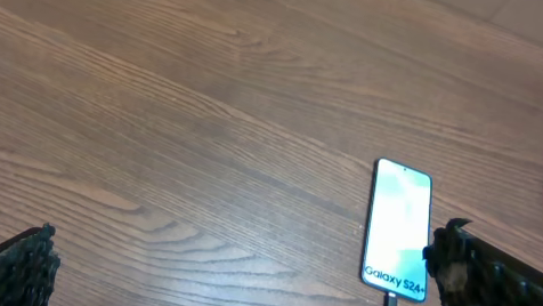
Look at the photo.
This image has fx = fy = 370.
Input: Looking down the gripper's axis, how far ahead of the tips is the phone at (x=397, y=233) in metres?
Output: 0.261
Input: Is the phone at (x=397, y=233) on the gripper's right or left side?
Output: right
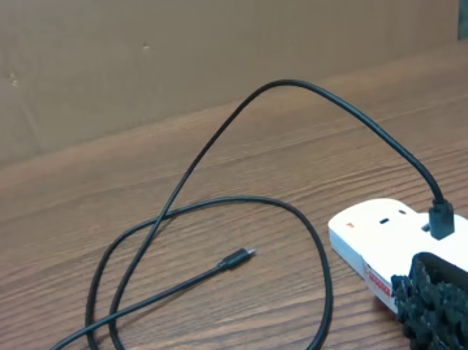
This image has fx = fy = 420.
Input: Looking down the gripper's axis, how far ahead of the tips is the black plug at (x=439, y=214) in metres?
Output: 0.141
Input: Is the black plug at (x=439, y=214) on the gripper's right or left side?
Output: right
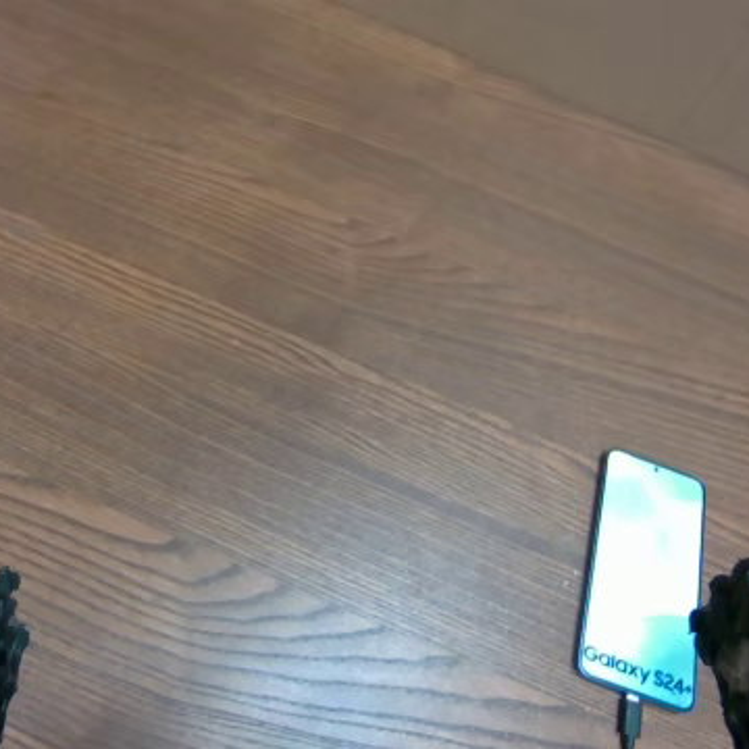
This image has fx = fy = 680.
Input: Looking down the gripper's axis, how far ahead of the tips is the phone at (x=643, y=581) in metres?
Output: 0.264
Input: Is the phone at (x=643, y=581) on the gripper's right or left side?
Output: right
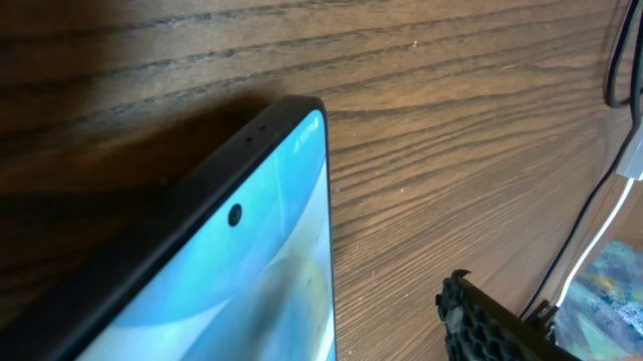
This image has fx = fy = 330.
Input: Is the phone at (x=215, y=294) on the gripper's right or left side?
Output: left
